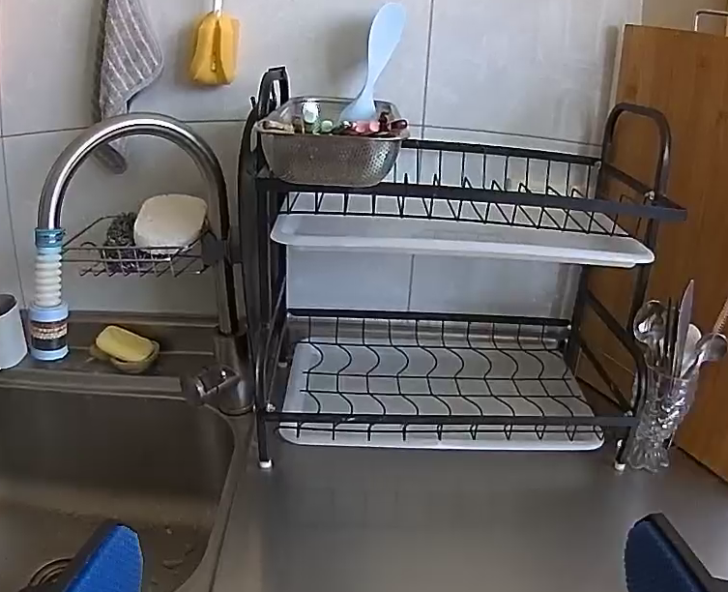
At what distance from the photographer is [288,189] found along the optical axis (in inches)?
18.47

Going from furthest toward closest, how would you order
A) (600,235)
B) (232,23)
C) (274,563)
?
(232,23)
(600,235)
(274,563)

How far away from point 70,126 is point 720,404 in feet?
2.946

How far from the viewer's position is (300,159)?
1.447 ft

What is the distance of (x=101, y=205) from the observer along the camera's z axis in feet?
2.468

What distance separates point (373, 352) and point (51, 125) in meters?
0.547

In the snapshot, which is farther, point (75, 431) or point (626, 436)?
point (75, 431)

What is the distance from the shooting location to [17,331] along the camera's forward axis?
78.4 centimetres

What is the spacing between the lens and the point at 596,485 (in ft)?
1.952

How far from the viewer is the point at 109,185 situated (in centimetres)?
74.2

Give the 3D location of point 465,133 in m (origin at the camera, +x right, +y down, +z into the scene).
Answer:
(0.127, -0.209, 0.733)

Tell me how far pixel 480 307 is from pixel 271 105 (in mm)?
406

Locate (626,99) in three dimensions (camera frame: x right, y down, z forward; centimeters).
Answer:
(32.3, -25.3, 66.7)

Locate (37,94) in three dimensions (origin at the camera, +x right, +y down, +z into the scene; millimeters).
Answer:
(-449, -287, 700)

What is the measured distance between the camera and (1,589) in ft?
2.118

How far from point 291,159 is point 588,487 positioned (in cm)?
45.5

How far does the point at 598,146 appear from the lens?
2.401ft

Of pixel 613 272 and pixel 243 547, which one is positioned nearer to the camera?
pixel 243 547

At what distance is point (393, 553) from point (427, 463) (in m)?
0.140

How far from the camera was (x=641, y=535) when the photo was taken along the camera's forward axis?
0.095 meters

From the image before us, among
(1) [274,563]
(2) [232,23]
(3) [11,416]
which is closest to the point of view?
(1) [274,563]

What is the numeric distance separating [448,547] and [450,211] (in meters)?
0.335
